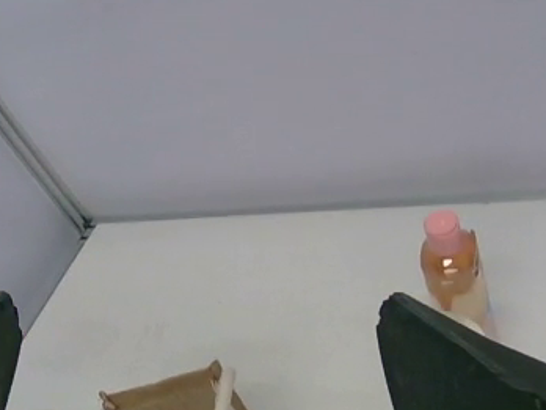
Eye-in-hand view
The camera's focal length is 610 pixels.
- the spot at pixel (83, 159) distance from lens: 1073 mm
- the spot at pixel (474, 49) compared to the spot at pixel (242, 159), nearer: the spot at pixel (474, 49)
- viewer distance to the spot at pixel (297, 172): 944 mm
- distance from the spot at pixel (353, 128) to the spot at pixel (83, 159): 499 mm
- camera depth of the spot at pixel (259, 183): 984 mm
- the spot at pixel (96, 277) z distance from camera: 1021 mm
